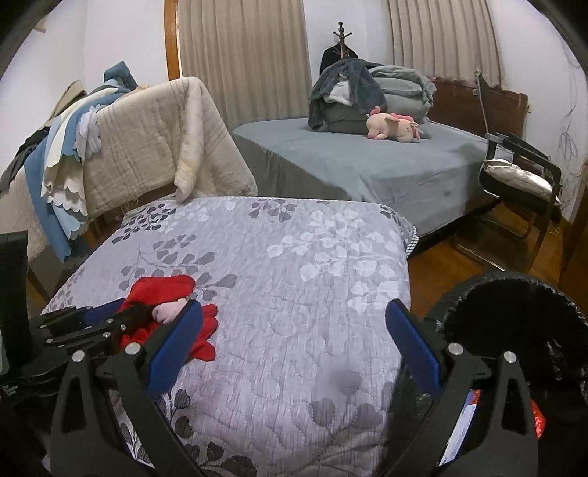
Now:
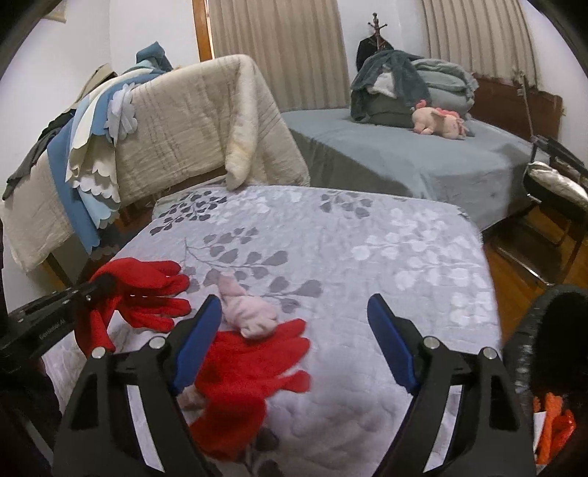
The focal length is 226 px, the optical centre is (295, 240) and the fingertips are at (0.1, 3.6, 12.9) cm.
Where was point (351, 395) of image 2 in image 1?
[247, 365]
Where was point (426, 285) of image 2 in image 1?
[328, 276]
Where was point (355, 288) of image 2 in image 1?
[263, 280]
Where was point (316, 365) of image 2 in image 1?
[222, 340]
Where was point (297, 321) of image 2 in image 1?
[210, 306]
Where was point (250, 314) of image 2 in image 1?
[171, 303]
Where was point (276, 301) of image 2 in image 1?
[200, 291]
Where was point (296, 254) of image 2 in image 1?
[221, 254]
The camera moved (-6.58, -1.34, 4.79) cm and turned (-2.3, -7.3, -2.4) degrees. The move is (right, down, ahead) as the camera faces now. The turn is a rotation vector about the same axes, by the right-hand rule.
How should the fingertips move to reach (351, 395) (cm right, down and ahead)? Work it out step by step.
Same point in image 1: (247, 365)
Lens distortion: too large to triangulate
Depth ≈ 13.5 cm
Right of the camera ≈ 4.2 cm
Down from the camera ≈ 11.5 cm
Offset = (right, down, depth) − fingertips = (4.2, 11.5, 13.5) − (0.1, 3.6, 12.9) = (4.1, 7.9, 0.6) cm
Would closing now pinch that exact spot? no
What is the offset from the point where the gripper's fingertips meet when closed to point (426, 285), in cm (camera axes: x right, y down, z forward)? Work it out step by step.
Same point in image 1: (328, 276)
Lens distortion: too large to triangulate
Depth ≈ 20.1 cm
Right of the camera ≈ 13.5 cm
Down from the camera ≈ 4.6 cm
Offset = (right, down, depth) − fingertips = (13.5, 4.6, 20.1) − (0.1, 3.6, 12.9) = (13.4, 1.0, 7.2) cm
Would closing now pinch that exact spot? no
